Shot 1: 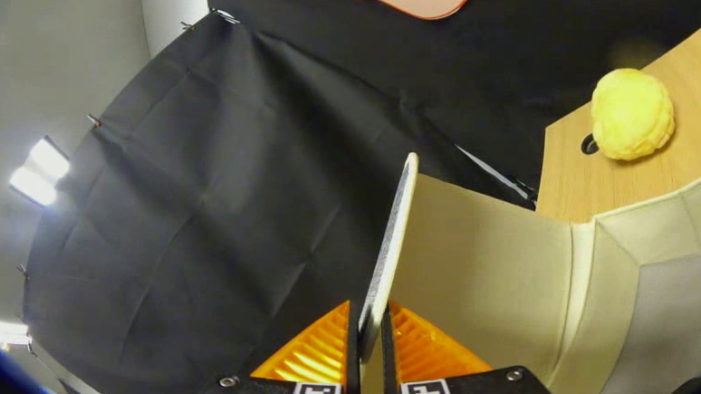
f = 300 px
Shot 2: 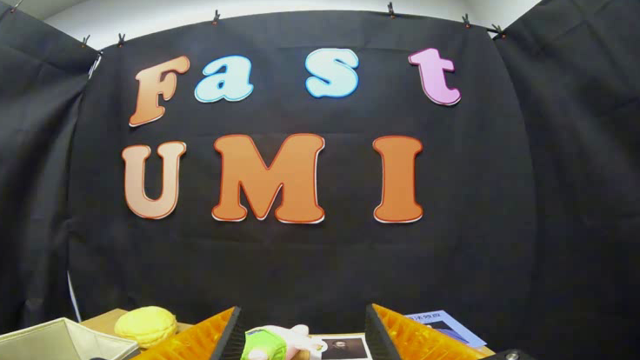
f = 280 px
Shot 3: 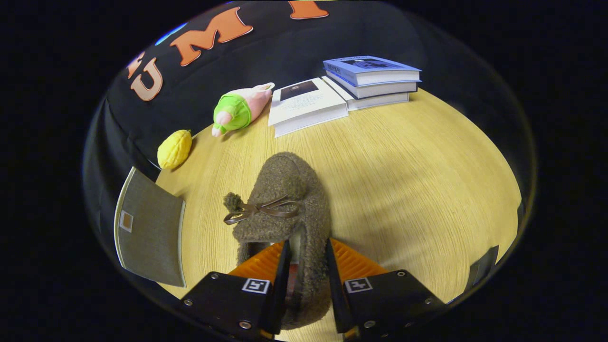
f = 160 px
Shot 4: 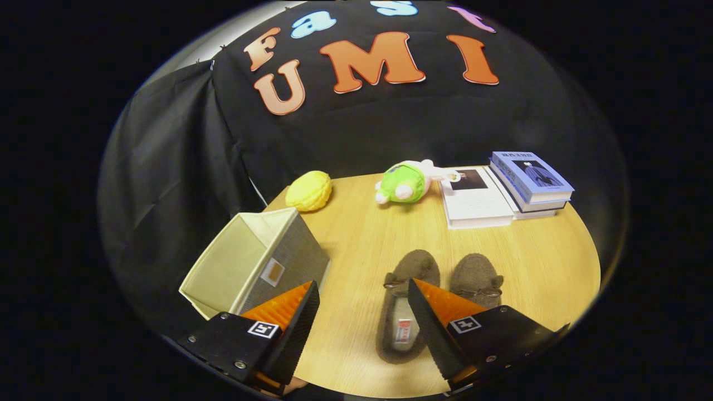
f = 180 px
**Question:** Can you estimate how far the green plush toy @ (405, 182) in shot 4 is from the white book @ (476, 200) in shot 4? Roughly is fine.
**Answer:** approx. 19 cm

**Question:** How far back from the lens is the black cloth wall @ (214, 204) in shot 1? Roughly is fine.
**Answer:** approx. 82 cm

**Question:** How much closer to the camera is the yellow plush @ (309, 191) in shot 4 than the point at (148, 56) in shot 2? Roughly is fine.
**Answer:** 51 cm

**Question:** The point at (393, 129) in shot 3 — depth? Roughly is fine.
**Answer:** approx. 24 cm

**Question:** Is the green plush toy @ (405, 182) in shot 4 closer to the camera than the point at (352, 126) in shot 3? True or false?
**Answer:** false

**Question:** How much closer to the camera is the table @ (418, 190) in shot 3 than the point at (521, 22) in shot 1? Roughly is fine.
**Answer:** 32 cm

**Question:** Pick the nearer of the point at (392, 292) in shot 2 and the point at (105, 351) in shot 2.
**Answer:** the point at (105, 351) in shot 2

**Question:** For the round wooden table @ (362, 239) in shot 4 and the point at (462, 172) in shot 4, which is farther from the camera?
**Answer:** the point at (462, 172) in shot 4

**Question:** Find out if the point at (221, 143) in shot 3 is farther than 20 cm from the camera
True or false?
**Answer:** true

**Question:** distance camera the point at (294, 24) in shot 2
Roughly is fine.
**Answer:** approx. 106 cm

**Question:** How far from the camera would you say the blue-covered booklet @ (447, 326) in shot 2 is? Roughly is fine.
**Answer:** approx. 52 cm

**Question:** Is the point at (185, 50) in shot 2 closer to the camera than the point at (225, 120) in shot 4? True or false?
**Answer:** false

